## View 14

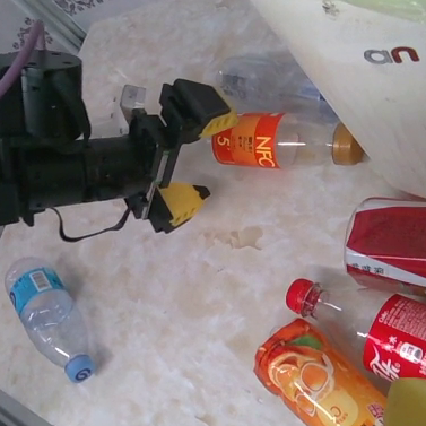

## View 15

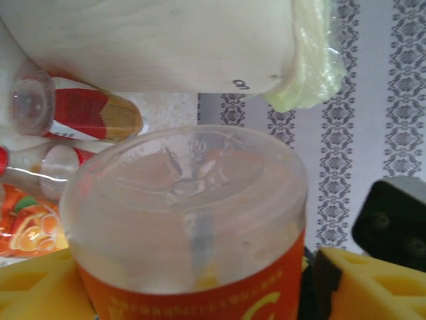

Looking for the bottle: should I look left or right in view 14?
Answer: Left.
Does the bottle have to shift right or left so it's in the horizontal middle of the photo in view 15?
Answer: Right.
